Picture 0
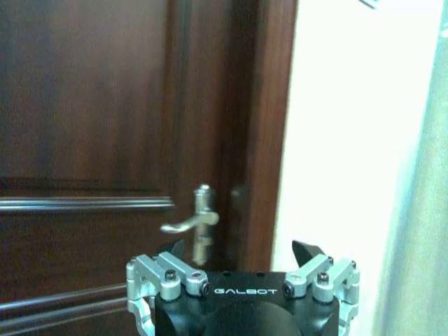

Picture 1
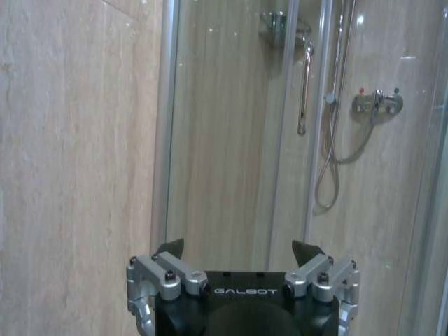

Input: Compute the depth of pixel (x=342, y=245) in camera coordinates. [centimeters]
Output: 124.4
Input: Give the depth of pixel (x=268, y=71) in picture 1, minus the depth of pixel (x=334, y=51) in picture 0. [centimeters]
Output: 67.0
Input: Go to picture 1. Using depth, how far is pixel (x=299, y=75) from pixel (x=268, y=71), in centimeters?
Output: 17.6
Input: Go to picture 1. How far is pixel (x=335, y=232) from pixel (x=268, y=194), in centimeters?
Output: 40.9
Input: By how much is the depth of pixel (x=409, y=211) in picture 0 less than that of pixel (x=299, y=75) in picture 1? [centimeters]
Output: 52.4
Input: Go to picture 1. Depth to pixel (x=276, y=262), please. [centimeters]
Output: 143.1
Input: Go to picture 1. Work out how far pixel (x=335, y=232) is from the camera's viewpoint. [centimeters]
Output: 126.2
